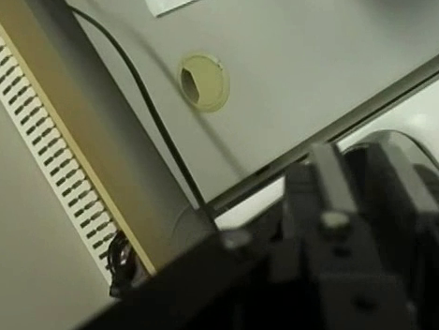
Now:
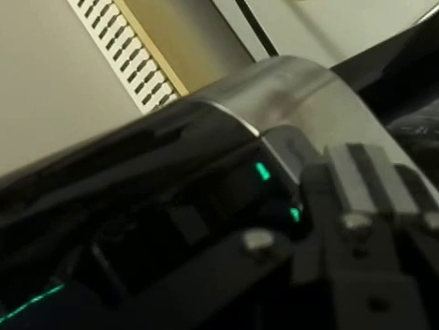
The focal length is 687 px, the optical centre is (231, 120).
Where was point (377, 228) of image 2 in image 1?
on the gripper
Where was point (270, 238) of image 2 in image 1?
on the gripper
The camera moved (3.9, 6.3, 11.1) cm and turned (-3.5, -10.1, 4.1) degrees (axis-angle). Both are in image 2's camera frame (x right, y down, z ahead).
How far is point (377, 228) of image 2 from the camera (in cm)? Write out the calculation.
Match in image 1: it moves with the camera, so can't triangulate
Depth ≈ 13.0 cm
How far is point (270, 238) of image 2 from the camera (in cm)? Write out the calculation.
Match in image 1: it moves with the camera, so can't triangulate
Depth ≈ 12.2 cm
